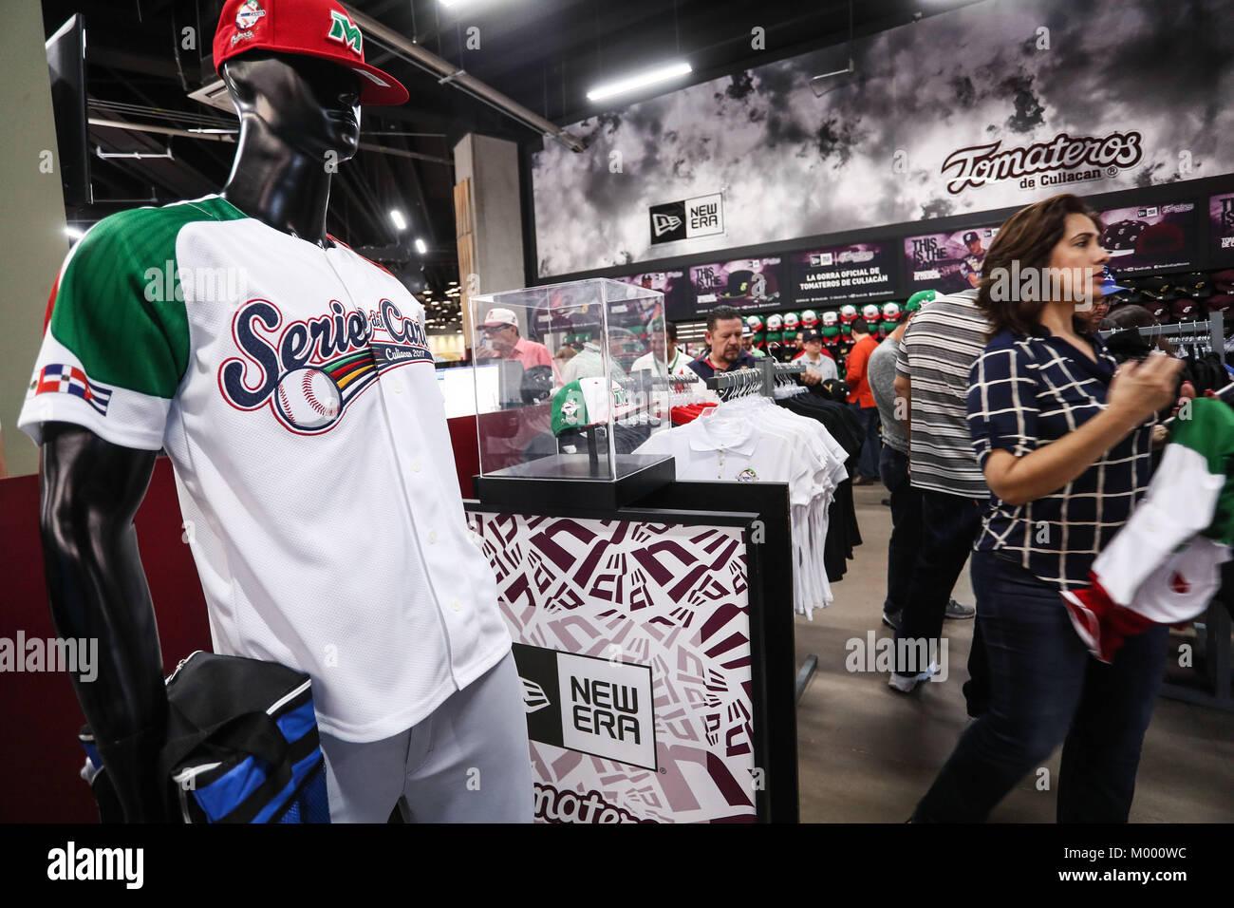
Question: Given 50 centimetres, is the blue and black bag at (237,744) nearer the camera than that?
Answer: no

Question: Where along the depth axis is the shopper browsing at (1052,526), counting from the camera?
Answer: 150.9 centimetres

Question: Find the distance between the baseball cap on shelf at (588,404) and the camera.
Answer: 197.3 centimetres

